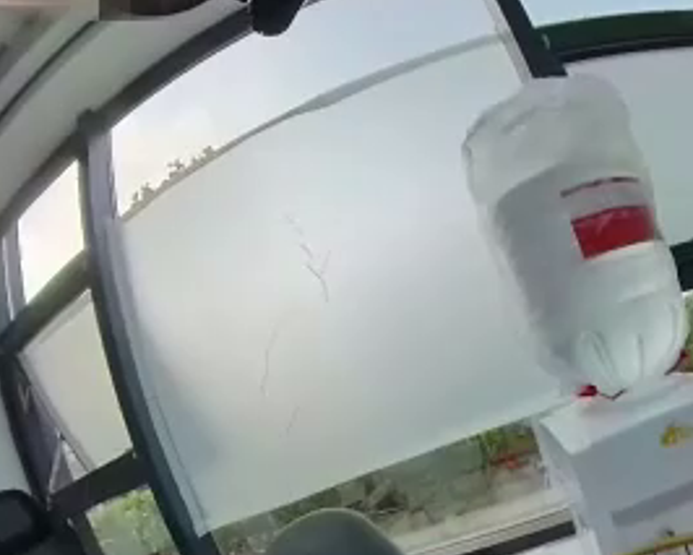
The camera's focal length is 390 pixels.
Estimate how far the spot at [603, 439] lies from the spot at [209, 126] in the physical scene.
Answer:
~167.6 centimetres
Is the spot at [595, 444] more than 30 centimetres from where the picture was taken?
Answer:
yep
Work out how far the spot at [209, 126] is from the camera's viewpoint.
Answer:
Estimated at 161.8 centimetres.
